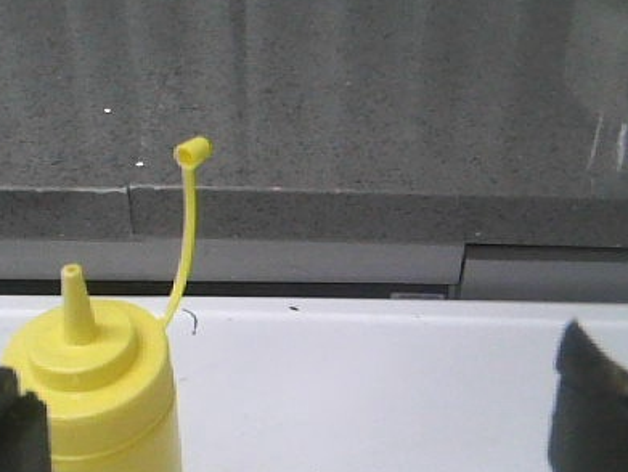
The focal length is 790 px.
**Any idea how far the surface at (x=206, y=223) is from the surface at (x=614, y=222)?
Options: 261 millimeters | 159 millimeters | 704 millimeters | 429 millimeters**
261 millimeters

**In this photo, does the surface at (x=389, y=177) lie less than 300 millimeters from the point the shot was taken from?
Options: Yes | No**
No

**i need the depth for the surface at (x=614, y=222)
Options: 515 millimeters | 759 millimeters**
515 millimeters

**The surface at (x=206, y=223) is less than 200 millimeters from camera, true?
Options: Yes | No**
No

